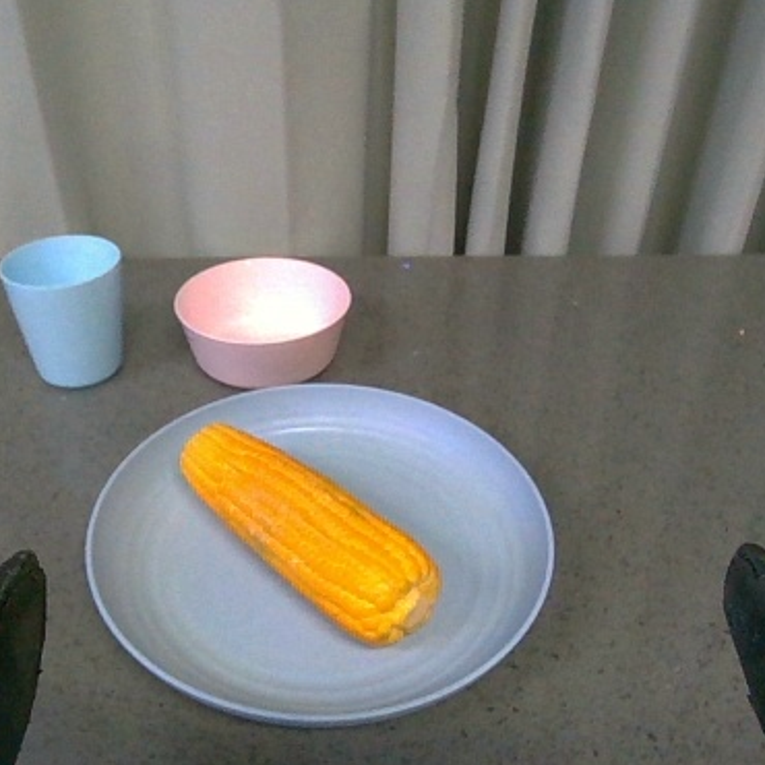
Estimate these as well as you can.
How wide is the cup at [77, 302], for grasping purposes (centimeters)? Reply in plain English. A gripper closing on the cup at [77, 302] needs an opening of about 6.6 centimeters.
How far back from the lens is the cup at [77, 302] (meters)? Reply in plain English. In camera coordinates, the cup at [77, 302] has a depth of 0.505 meters.
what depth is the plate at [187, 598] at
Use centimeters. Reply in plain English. The plate at [187, 598] sits 38.5 centimeters from the camera.
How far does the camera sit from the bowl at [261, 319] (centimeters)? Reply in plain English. In this image, the depth of the bowl at [261, 319] is roughly 60.6 centimeters.
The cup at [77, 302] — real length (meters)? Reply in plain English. The actual length of the cup at [77, 302] is close to 0.101 meters.
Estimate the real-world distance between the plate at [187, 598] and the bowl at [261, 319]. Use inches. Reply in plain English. The estimated distance from the bowl at [261, 319] to the plate at [187, 598] is 10.5 inches.
